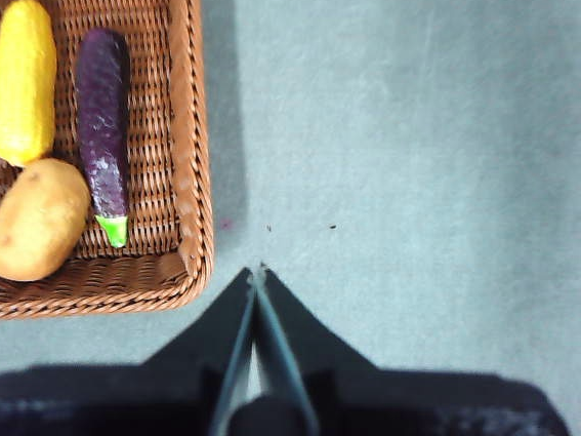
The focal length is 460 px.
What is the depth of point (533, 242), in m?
0.377
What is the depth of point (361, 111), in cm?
38.4
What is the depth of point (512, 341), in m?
0.374
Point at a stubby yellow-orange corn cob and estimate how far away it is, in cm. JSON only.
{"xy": [22, 80], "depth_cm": 33.9}
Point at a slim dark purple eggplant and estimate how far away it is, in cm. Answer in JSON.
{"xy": [102, 128], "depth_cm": 33.9}
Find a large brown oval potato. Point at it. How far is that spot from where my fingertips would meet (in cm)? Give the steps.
Where the fingertips would meet: at (260, 277), depth ≈ 13.4 cm
Large brown oval potato: at (35, 218), depth ≈ 31.5 cm
Ahead = object depth - fingertip depth = 31.5 - 13.4 = 18.1 cm
Right of the fingertips ≈ -15.3 cm
Down from the fingertips ≈ -0.6 cm
Straight-line distance = sqrt(ahead^2 + right^2 + down^2) = sqrt(18.1^2 + (-15.3)^2 + (-0.6)^2) = 23.7 cm
